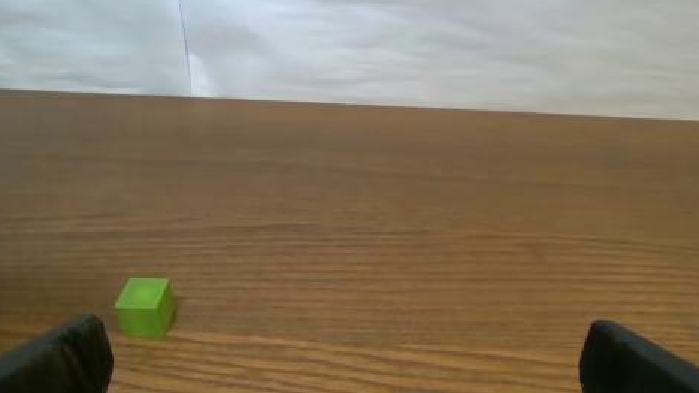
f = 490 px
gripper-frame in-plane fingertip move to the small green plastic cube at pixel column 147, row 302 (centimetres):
left 12.4; down 12.7
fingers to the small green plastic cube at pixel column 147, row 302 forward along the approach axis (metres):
0.157
